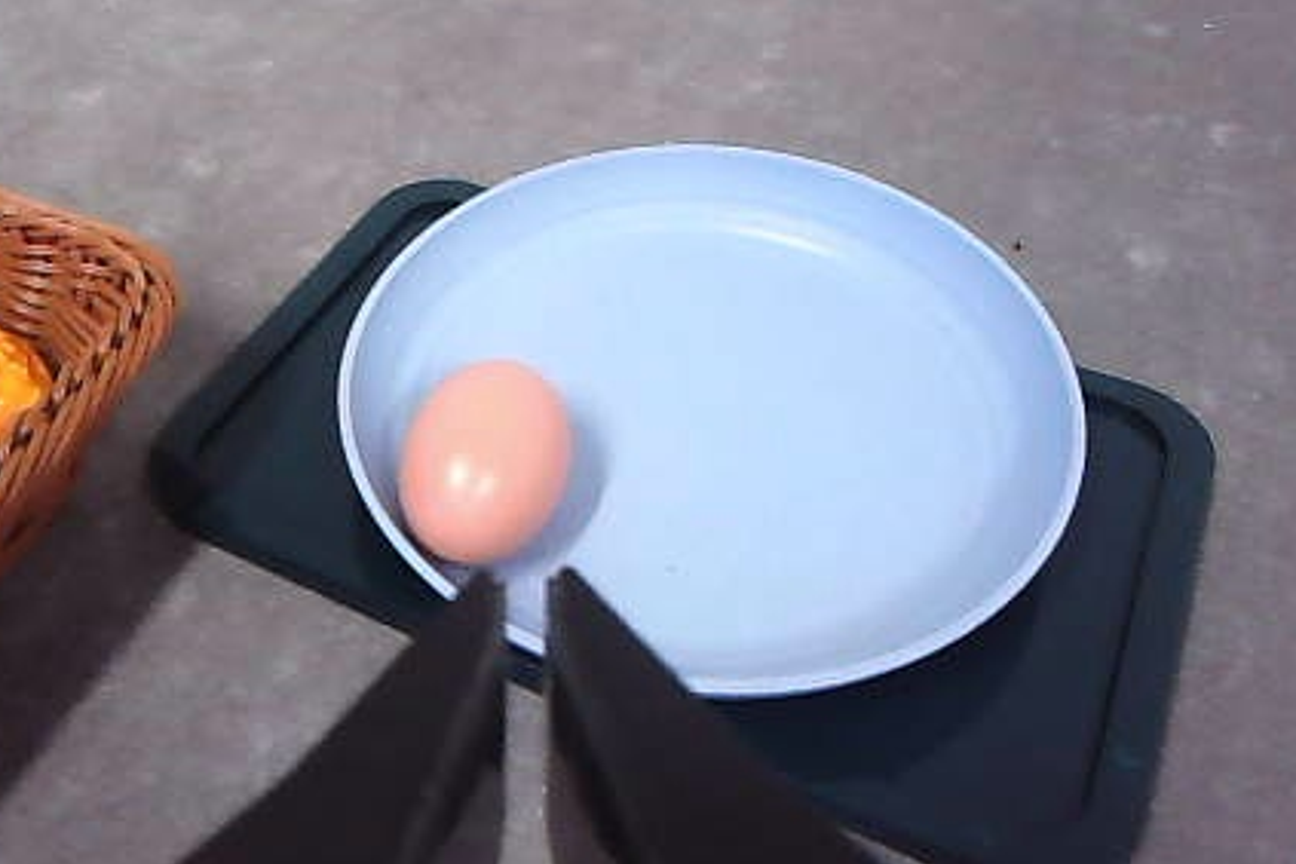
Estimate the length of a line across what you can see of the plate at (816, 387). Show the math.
Real size ≈ 19.5 cm
Opposite edges: (353, 326), (1069, 505)
Size in pixels = √((1069 − 353)² + (505 − 326)²) = 738 px
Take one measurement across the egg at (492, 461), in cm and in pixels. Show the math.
Real size ≈ 4.3 cm
Opposite edges: (402, 461), (571, 461)
Size in pixels = 571 − 402 = 169 px
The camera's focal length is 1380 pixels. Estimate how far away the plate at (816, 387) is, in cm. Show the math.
Depth = focal length × real size / size in pixels = 1380 × 19.5 / 738 = 36.5 cm
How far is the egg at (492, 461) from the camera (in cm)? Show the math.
Depth = focal length × real size / size in pixels = 1380 × 4.3 / 169 = 35.1 cm
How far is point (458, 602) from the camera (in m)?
0.116
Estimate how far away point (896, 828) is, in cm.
30.8
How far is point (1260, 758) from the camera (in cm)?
32.5
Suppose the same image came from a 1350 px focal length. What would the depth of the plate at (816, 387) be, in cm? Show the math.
Depth = focal length × real size / size in pixels = 1350 × 19.5 / 738 = 35.7 cm
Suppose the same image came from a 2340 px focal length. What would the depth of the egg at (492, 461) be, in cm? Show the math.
Depth = focal length × real size / size in pixels = 2340 × 4.3 / 169 = 59.5 cm
